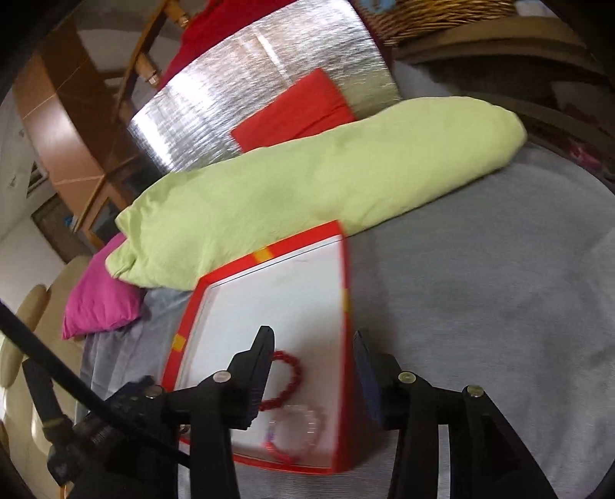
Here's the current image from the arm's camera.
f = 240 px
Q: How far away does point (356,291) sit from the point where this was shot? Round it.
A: ~24cm
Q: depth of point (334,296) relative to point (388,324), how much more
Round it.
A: ~5cm
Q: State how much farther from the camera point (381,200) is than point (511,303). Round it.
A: ~13cm
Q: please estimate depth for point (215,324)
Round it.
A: ~32cm
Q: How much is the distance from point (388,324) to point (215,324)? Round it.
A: ~24cm
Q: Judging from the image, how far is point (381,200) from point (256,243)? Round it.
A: ~19cm
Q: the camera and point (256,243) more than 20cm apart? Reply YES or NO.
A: YES
